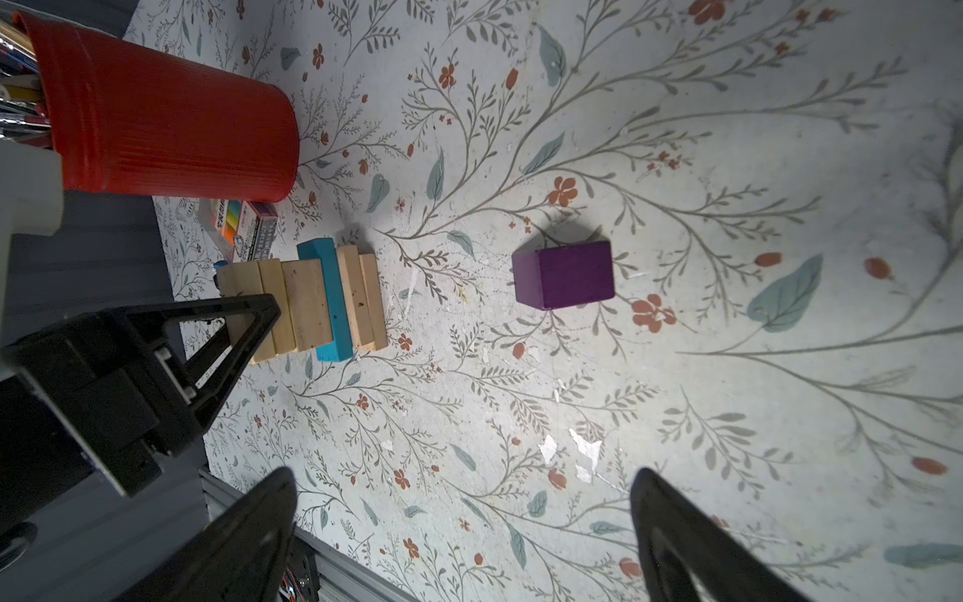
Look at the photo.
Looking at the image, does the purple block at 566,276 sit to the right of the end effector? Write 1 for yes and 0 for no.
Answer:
1
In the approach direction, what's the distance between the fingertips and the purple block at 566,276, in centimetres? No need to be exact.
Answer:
About 10 cm along the axis.
